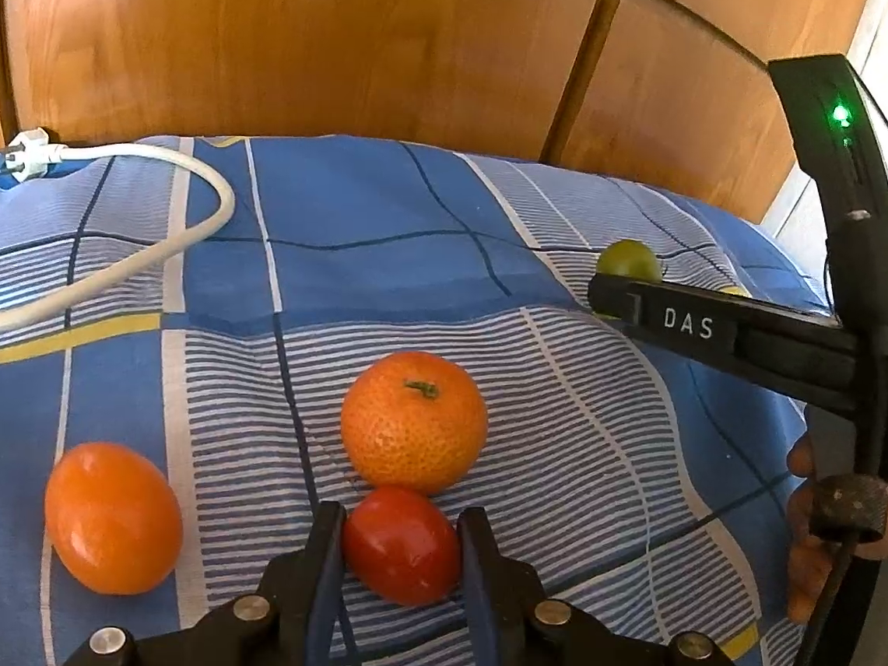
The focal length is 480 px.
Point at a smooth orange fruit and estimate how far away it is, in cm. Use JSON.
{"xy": [111, 510], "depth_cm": 8.6}
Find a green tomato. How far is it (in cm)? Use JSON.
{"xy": [630, 257], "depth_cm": 20.4}
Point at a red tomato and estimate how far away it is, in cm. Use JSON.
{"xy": [401, 548], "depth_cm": 10.4}
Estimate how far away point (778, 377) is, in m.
0.090
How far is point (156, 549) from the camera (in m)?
0.092
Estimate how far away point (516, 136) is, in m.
0.316
